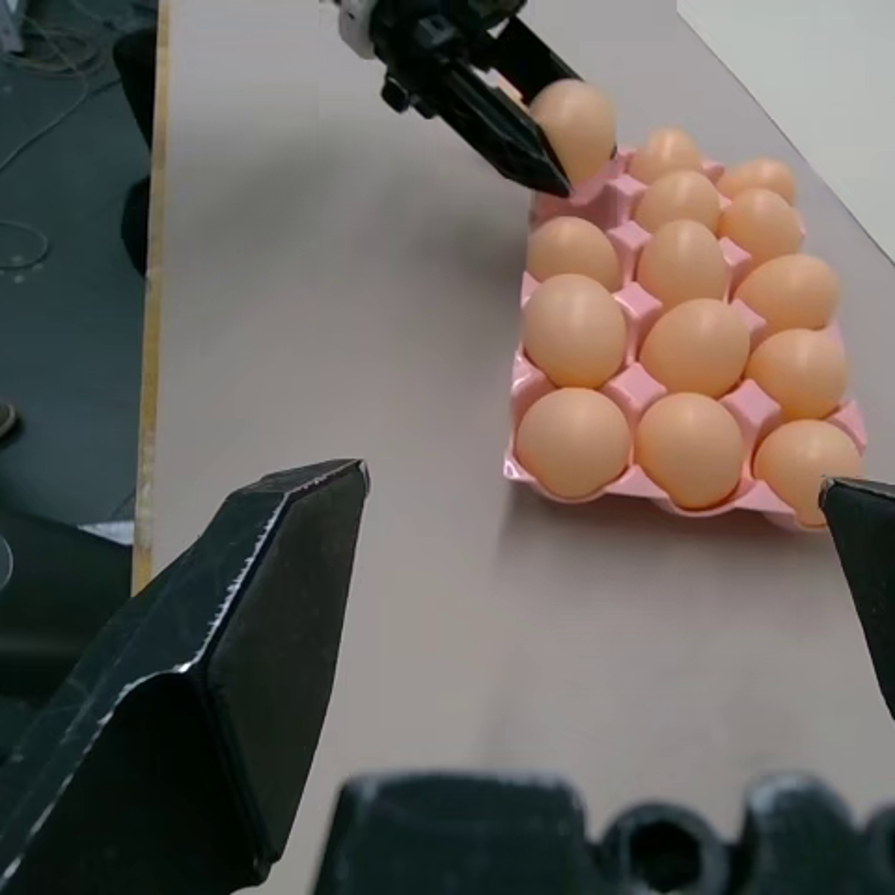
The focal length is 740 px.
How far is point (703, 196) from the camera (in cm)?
34.4
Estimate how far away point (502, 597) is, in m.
0.25
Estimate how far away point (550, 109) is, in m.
0.33
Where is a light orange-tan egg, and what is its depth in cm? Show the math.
Location: (808, 452)
Opposite edges: (779, 496), (842, 433)
Size in the image = √((842 − 779)² + (496 − 433)²) = 89 px
True size ≈ 3.3 cm
Distance = focal length × true size ÷ size in the image = 740 × 3.3 ÷ 89 = 27.4 cm
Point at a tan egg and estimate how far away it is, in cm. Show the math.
Location: (688, 437)
Opposite edges: (653, 405), (733, 491)
Size in the image = √((733 − 653)² + (491 − 405)²) = 117 px
True size ≈ 4.1 cm
Distance = focal length × true size ÷ size in the image = 740 × 4.1 ÷ 117 = 25.9 cm
